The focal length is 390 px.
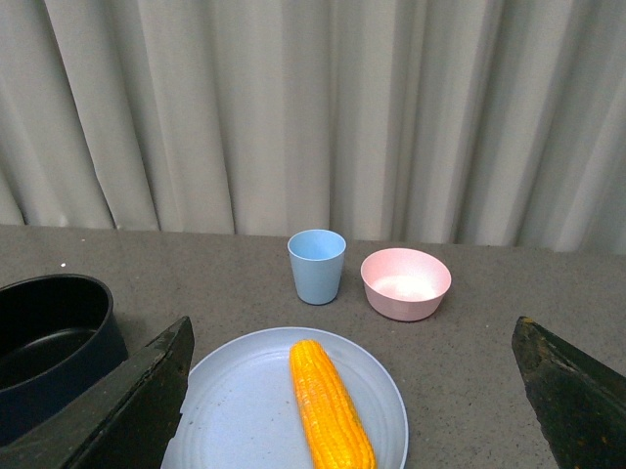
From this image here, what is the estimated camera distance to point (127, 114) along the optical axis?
2.042ft

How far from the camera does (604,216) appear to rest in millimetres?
638

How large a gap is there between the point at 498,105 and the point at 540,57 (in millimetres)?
86

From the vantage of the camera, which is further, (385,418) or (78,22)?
(78,22)

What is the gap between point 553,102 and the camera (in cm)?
56.3

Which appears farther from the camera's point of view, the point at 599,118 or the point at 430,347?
the point at 599,118

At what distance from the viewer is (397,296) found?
0.552 m

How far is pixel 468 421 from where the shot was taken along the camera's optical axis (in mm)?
384

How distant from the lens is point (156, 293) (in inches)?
22.46

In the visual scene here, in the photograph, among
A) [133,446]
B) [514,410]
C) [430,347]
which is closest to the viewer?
[133,446]

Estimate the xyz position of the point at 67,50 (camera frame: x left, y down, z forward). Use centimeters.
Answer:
(34.8, -26.8, 54.6)

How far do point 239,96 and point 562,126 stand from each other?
50.6cm

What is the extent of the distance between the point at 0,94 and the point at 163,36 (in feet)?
0.994

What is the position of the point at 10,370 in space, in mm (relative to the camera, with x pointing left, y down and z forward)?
(351, 152, 446)

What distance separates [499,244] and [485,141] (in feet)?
0.604

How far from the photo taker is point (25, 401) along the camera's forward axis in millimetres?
338

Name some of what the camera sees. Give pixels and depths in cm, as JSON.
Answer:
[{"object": "corn", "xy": [328, 405], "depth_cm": 34.1}]

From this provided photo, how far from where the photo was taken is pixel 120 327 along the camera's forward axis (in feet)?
1.669
